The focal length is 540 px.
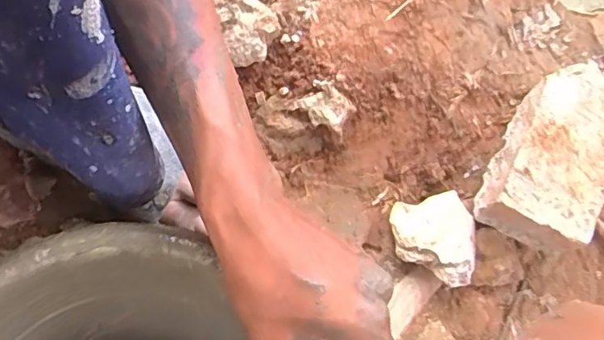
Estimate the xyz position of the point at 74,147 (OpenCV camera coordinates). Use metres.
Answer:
(-0.145, -0.014, 0.326)

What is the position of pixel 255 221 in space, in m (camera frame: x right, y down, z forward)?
(-0.027, 0.028, 0.297)

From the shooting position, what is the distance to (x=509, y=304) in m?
0.534

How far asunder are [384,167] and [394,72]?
0.304 ft

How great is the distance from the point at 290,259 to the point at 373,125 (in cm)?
26.5

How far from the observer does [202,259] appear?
33.7cm

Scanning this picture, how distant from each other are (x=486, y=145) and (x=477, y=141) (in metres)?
0.011

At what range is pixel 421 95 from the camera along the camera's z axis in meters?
0.538

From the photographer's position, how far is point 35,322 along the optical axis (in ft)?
1.157

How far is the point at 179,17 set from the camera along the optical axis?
303 mm

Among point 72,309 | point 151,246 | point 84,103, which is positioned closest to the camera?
point 84,103

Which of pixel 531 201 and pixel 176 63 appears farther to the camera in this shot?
pixel 531 201

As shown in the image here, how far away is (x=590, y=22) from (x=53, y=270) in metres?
0.594

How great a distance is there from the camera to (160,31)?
299 mm

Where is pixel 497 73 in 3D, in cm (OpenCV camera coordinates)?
(19.9, -10.1, 58.8)

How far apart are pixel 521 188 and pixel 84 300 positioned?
14.22 inches

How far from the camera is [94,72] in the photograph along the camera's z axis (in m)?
0.254

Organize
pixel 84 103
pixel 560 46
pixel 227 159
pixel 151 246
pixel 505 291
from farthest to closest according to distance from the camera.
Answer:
pixel 560 46 → pixel 505 291 → pixel 151 246 → pixel 227 159 → pixel 84 103

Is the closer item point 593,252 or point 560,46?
point 593,252

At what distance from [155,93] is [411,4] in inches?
12.57

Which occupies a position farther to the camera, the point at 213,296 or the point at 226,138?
the point at 213,296

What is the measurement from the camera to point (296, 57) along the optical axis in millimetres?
495

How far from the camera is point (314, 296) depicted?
0.285m
